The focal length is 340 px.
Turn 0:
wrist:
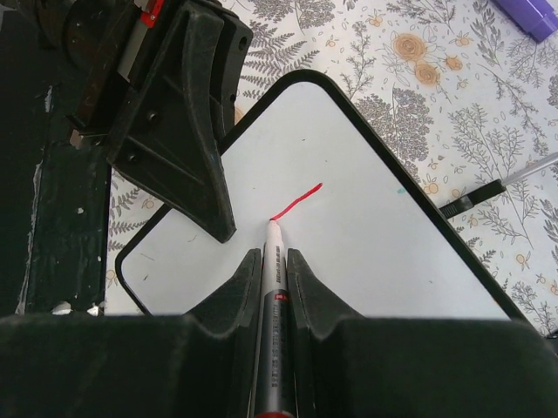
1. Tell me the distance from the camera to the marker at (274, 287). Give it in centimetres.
11.6
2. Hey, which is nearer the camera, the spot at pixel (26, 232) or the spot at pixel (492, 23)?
spot at pixel (26, 232)
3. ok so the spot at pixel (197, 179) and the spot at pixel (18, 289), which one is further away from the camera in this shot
spot at pixel (18, 289)
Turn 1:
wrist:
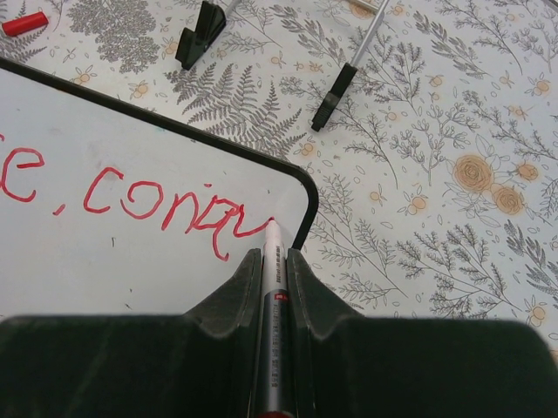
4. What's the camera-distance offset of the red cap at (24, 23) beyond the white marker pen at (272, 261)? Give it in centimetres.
21.9
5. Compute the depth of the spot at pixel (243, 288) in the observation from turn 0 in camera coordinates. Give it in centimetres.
9.9
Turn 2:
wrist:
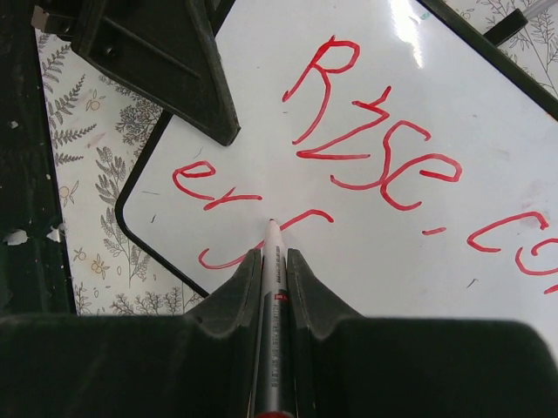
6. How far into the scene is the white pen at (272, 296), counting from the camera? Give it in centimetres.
11.0
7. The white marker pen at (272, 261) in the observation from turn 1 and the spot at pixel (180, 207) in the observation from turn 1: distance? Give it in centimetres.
8.6
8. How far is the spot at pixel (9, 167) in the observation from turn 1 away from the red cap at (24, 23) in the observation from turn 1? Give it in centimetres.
25.2
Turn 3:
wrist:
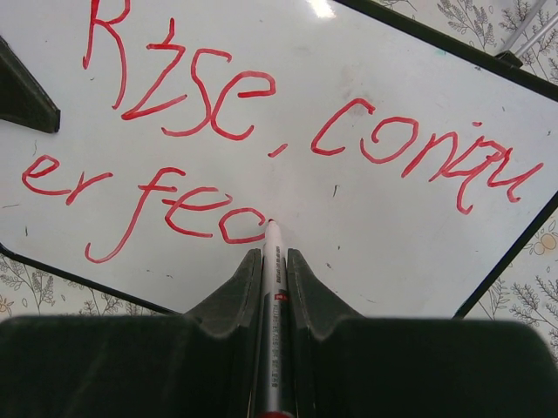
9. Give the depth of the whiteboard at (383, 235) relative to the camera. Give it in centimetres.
17.6
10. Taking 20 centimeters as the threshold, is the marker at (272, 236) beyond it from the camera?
No.
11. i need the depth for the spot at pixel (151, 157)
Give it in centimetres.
17.9
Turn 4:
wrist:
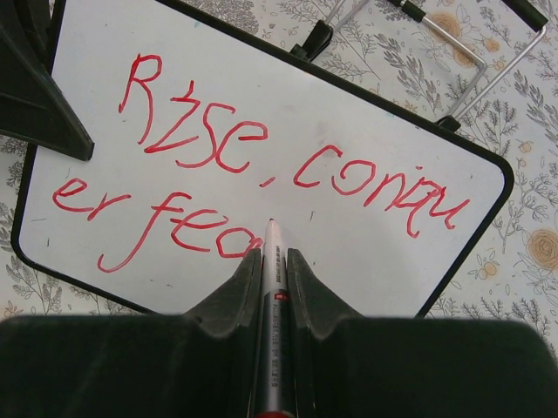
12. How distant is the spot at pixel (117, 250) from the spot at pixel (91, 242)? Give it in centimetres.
1.9
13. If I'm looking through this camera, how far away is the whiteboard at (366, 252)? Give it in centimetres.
21.8
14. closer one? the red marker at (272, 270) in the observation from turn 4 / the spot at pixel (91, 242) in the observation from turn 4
red marker at (272, 270) in the observation from turn 4
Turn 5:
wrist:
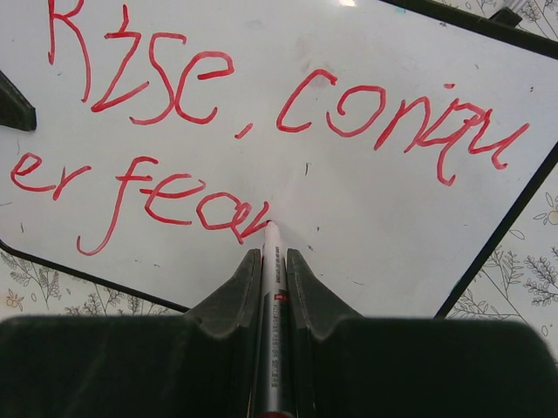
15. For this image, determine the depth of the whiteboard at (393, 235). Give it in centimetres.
17.9
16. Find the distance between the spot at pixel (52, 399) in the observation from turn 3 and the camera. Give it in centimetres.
2.9
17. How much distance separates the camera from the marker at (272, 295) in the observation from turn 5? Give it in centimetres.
11.0
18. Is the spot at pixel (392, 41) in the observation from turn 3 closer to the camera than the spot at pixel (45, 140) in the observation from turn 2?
Yes.
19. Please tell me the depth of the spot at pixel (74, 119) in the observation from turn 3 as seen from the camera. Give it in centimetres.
17.3
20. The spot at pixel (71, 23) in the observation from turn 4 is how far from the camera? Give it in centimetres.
19.6
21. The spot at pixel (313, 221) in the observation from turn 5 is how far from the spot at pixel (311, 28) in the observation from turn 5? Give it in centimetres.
9.2
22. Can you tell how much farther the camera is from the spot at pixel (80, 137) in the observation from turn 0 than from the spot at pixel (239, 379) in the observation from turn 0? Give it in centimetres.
10.9
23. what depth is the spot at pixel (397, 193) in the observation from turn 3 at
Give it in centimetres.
16.8
